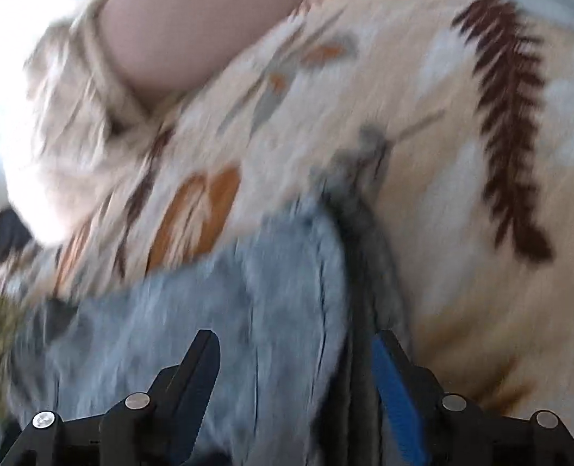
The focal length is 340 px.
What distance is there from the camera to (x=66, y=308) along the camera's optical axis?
12.85 inches

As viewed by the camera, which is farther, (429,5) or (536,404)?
(429,5)

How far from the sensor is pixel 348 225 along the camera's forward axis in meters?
0.188

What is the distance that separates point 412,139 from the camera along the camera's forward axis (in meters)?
0.199

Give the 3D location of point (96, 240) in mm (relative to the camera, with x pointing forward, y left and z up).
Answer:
(459, 295, -9)

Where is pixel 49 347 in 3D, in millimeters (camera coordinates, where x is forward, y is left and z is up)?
(312, 288, -134)

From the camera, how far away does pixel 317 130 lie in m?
0.252

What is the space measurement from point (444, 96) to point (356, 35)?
0.428 ft

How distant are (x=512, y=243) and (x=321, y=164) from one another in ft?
0.462

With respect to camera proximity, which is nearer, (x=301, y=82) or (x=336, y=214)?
(x=336, y=214)

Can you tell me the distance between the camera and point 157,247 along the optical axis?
33.1 cm

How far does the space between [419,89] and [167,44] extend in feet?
1.250

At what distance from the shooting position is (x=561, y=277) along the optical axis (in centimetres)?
11.7

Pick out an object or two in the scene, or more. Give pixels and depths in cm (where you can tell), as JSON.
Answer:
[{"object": "pants", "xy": [238, 301]}, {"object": "cream cloth", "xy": [70, 133], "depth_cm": 43.1}]

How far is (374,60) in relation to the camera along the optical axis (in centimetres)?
24.6

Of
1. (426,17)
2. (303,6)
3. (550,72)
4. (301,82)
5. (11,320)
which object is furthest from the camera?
(11,320)

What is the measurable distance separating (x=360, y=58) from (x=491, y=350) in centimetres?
24.6

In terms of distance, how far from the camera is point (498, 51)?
0.583ft
